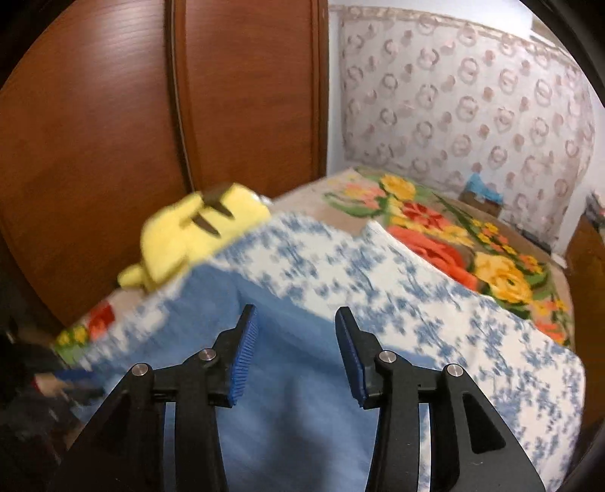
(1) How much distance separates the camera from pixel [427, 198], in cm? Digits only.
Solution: 104.8
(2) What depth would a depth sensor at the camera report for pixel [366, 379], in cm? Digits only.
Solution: 6.8
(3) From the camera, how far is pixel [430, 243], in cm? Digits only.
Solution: 78.4
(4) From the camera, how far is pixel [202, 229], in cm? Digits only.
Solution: 54.6
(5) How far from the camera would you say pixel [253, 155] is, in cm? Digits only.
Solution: 86.0
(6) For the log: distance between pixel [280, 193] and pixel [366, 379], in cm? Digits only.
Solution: 106.6
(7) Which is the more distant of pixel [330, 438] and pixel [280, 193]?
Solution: pixel [280, 193]
